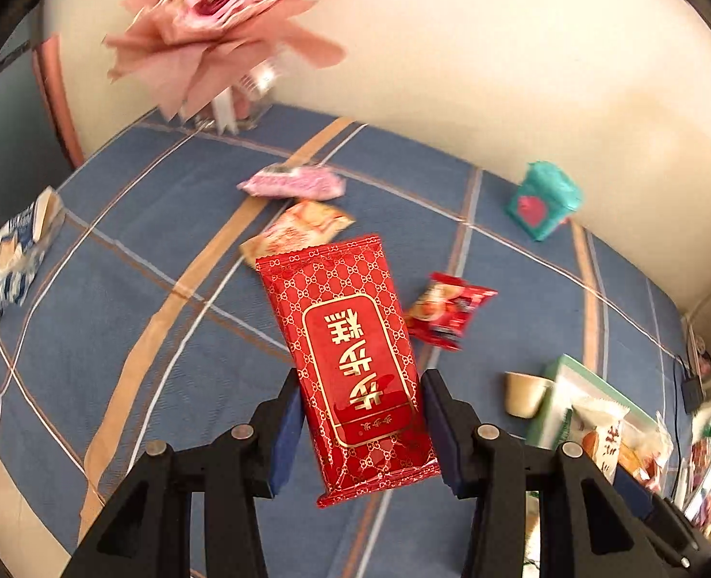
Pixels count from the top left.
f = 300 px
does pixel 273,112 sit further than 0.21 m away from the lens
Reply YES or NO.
YES
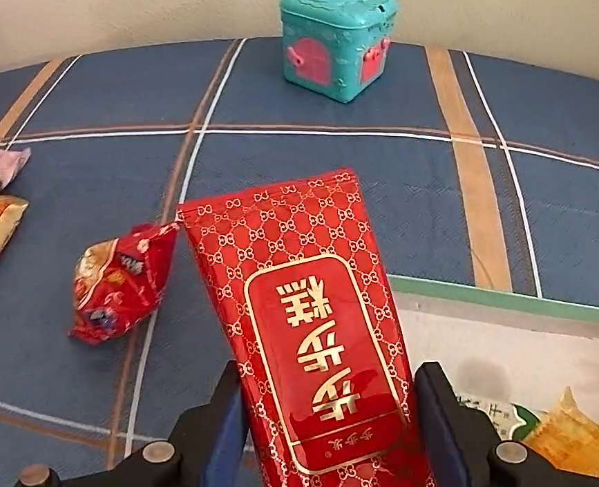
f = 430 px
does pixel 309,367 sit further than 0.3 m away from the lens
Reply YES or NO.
NO
